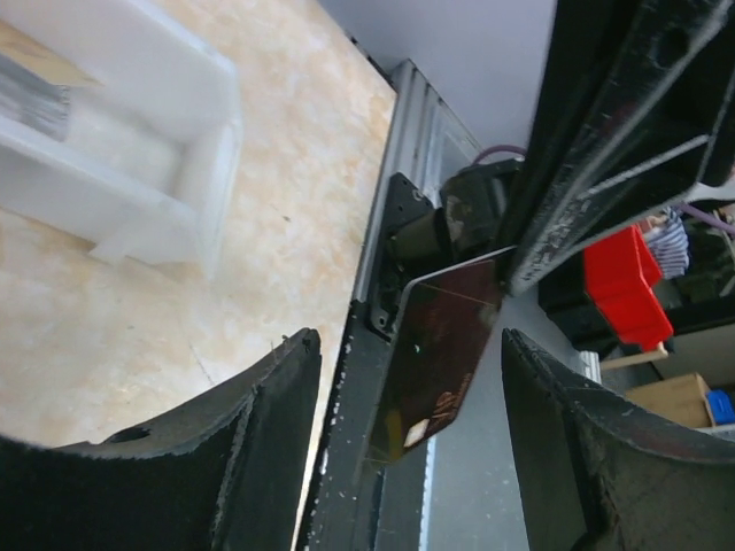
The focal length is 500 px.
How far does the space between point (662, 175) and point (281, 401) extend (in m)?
0.146

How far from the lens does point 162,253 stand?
0.301m

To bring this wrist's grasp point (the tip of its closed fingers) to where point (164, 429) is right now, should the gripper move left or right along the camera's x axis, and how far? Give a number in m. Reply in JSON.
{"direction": "left", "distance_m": 0.043}

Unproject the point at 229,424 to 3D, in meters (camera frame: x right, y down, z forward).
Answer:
(-0.022, 0.023, 0.080)

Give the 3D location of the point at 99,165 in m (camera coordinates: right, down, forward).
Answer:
(-0.120, -0.049, 0.233)

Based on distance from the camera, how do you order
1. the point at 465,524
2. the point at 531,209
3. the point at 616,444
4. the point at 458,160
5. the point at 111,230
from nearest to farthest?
the point at 616,444, the point at 531,209, the point at 111,230, the point at 465,524, the point at 458,160

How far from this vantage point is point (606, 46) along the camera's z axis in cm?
12.9

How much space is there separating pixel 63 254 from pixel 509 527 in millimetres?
488

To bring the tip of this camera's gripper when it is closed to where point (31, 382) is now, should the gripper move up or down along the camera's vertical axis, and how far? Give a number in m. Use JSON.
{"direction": "down", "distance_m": 0.034}

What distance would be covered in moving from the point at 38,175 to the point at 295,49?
332 mm

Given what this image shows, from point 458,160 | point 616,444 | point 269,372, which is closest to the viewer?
point 616,444

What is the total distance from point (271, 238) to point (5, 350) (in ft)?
0.625

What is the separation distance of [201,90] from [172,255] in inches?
4.19

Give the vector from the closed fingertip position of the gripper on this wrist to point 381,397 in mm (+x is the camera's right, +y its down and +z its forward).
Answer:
(-8, 17, -2)

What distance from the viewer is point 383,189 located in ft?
1.762

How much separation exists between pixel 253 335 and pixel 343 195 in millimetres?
184

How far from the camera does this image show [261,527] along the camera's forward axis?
91mm

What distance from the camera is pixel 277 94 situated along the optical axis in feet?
1.506

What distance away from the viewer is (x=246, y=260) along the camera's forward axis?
1.239ft

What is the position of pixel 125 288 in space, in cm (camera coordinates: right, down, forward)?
(-14.3, 0.8, 30.6)

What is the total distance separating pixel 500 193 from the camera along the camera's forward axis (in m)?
0.411

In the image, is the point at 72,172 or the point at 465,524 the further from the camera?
the point at 465,524

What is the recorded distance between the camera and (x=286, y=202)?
1.402ft

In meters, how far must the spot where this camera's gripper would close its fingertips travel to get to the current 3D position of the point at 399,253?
0.344

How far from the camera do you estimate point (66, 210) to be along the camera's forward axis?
26.4cm

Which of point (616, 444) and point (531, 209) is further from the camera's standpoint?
point (531, 209)
